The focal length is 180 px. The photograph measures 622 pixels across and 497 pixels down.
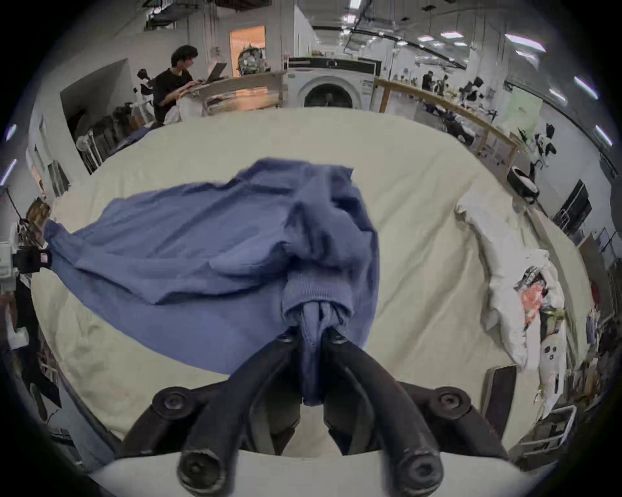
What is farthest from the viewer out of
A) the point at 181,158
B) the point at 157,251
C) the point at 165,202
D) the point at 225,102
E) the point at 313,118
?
the point at 225,102

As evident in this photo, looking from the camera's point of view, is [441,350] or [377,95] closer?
[441,350]

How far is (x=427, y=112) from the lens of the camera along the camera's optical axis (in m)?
3.901

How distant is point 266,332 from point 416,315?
17.0 cm

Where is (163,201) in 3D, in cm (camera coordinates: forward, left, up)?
(25.6, 26.5, 8.6)

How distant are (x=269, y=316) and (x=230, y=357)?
5.4 cm

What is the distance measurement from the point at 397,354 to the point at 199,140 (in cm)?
72.3

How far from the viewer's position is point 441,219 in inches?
10.78

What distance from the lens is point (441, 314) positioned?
0.185 metres

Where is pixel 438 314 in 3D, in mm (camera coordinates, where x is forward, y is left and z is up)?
(187, -160, -82)

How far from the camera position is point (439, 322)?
18.0 centimetres

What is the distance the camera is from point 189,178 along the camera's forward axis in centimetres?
33.6

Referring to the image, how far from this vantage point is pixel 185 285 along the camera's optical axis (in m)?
0.162

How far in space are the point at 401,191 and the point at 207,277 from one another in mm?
341

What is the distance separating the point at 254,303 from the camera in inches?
6.60

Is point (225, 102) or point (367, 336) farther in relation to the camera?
point (225, 102)

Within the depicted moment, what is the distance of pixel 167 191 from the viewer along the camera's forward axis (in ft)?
0.882

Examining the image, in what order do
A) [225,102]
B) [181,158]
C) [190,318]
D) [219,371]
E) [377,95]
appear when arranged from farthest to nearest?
[225,102] > [377,95] > [181,158] > [190,318] > [219,371]

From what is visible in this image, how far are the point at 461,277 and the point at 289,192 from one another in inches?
11.51

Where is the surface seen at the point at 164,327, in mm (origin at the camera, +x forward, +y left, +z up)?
(142, 153, -83)

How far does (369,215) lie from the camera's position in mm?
271

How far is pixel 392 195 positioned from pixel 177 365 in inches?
15.51

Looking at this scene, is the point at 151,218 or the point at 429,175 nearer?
the point at 151,218
